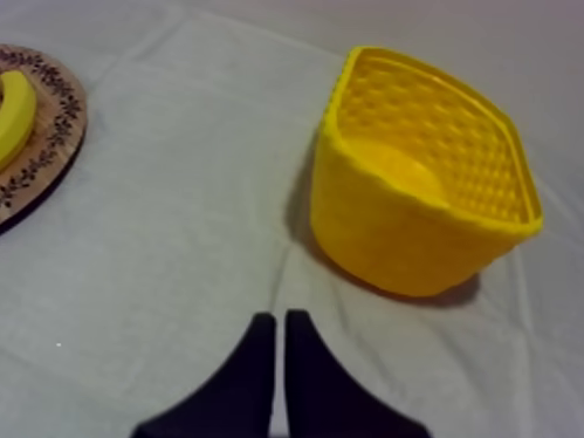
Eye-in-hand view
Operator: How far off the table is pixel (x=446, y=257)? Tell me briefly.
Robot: Its height is 6.3 cm.
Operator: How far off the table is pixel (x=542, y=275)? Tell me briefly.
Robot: Its height is 0.0 cm.
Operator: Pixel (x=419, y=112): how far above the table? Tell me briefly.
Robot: It's 5.2 cm up.
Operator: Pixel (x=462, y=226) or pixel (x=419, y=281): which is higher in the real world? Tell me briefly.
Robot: Pixel (x=462, y=226) is higher.
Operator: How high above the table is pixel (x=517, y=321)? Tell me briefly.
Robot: Its height is 0.0 cm.
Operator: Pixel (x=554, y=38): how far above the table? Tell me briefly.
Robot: Its height is 15.7 cm.
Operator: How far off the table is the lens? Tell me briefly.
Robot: The camera is at 26.0 cm.
